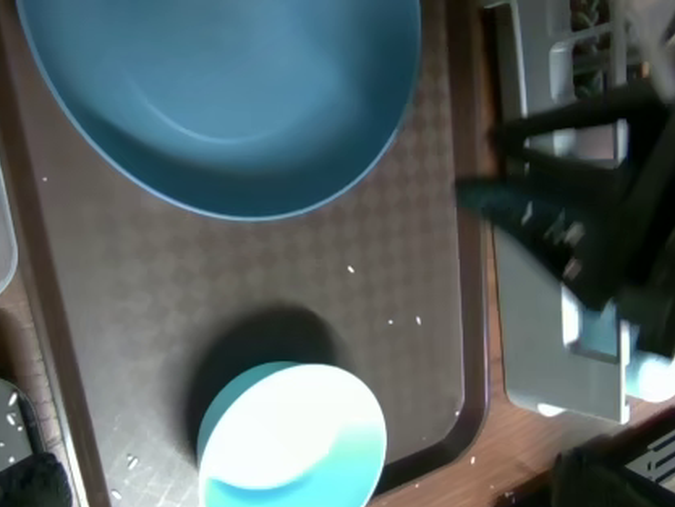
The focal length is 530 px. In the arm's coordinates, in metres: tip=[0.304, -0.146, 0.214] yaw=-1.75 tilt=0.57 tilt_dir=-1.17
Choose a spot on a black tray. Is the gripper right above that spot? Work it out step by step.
Black tray: pixel (167, 290)
Where the gripper would land: (114, 298)
Offset right in the image: about 0.029 m
Offset up in the image: about 0.002 m
Image right, in the arm's axes = (cos(yaw), sin(yaw)) = (cos(-1.75), sin(-1.75)) = (-0.178, -0.984)
Image up, in the arm's axes = (-sin(yaw), cos(yaw)) = (0.984, -0.178)
Move = offset right * image right + offset up * image up = 0.029 * (-0.178, -0.984) + 0.002 * (0.984, -0.178) = (-0.003, -0.029) m
Target = tip + move = (0.304, -0.146) + (-0.003, -0.029) = (0.301, -0.175) m
Length of the move = sqrt((-0.003)^2 + (-0.029)^2) = 0.029 m
Lined up (within 0.02 m)? 0.029 >= 0.02, so no
